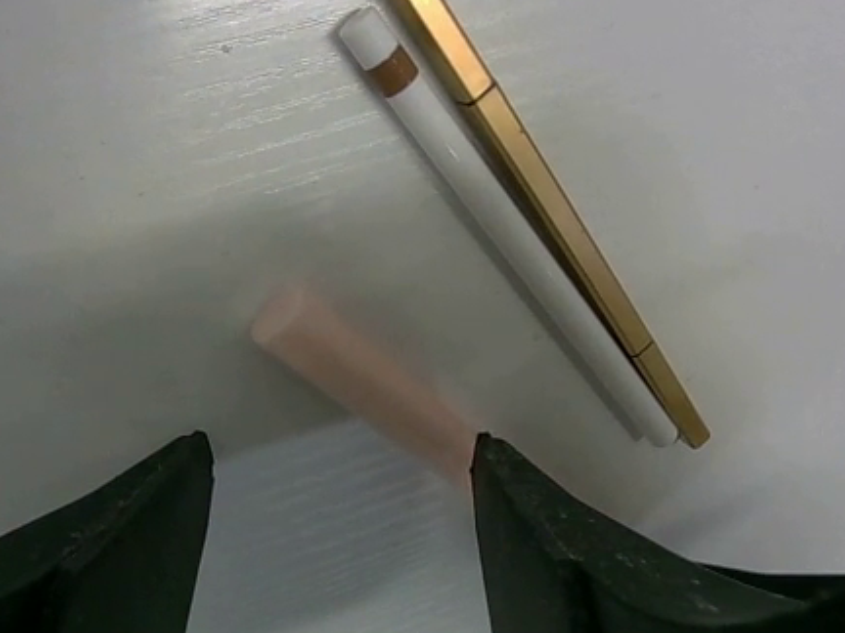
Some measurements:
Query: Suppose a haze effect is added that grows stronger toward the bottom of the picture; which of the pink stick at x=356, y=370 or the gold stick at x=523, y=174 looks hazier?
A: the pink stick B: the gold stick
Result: A
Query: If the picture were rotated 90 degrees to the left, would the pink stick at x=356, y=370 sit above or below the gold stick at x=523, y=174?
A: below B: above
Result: A
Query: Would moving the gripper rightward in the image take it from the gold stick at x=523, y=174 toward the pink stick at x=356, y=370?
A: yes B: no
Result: B
